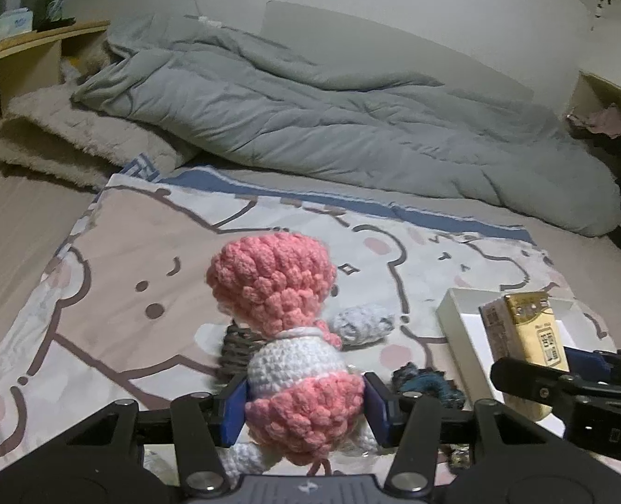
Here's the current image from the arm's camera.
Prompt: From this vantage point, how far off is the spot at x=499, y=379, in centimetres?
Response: ~15.5 cm

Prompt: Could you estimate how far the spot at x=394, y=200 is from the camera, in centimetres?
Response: ~77.1 cm

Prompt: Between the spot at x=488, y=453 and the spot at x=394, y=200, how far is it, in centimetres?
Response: ~74.3 cm

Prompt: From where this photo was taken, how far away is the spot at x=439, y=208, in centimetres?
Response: ~79.3 cm

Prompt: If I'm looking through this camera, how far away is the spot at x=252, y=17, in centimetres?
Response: ~99.1 cm

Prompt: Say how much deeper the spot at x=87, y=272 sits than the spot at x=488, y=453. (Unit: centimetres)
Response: ~33.0 cm

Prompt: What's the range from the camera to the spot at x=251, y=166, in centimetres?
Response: ~75.7 cm

